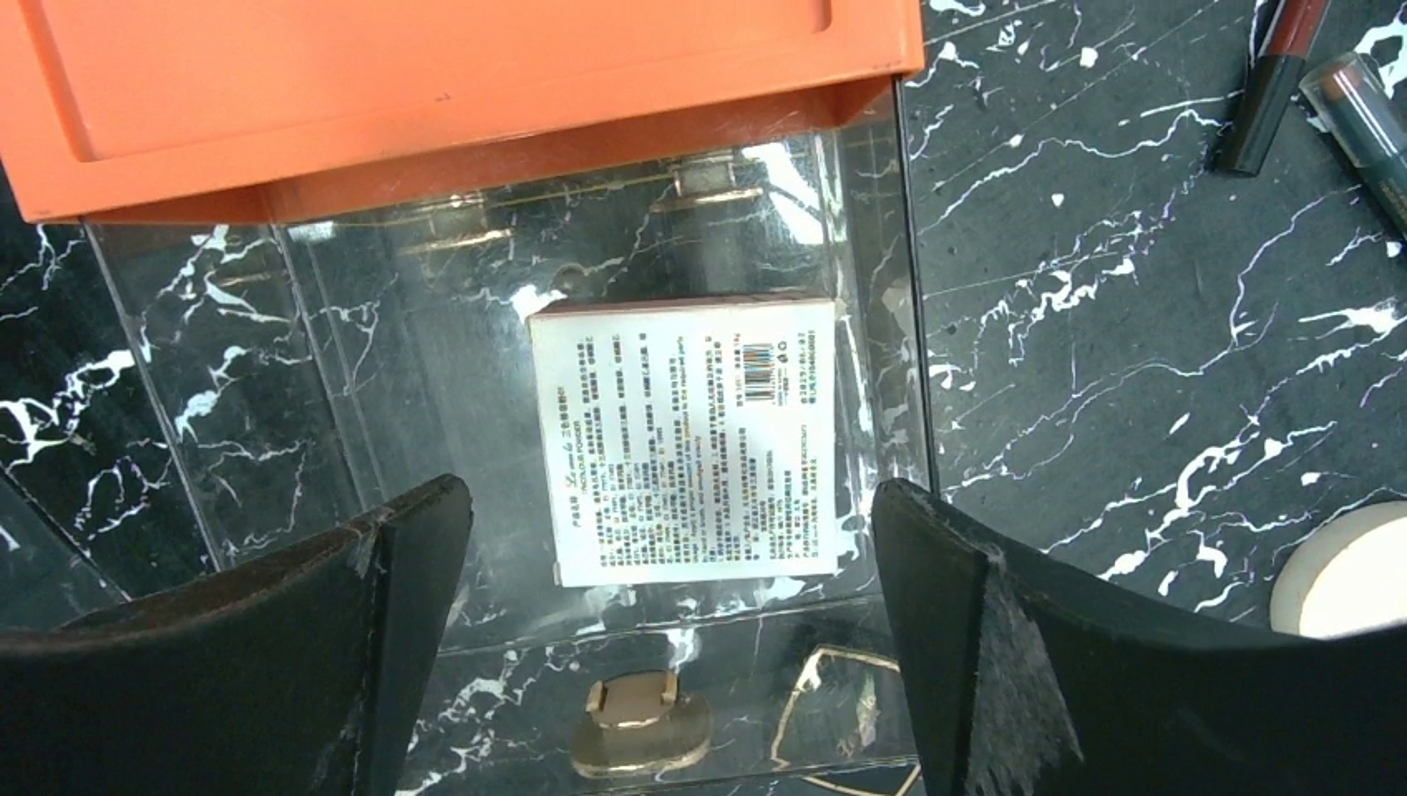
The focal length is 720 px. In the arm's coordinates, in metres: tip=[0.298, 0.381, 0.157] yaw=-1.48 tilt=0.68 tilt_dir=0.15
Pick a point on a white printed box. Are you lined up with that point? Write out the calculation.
White printed box: at (686, 385)
Spot straight below the gripper: (681, 440)
Gap right in the image ~ 0.001 m
Gap up in the image ~ 0.015 m
Image right, in the arm's axes = (cos(yaw), sin(yaw)) = (cos(-1.48), sin(-1.48)) = (0.091, -0.996)
Image up, in the arm's axes = (-sin(yaw), cos(yaw)) = (0.996, 0.091)
Move = gap right * image right + gap up * image up = 0.001 * (0.091, -0.996) + 0.015 * (0.996, 0.091) = (0.015, 0.000) m
New position = tip + move = (0.298, 0.381) + (0.015, 0.000) = (0.313, 0.381) m
Distance to move = sqrt(0.015**2 + 0.000**2) = 0.015 m
Lined up (within 0.02 m)? 0.015 < 0.02, so yes
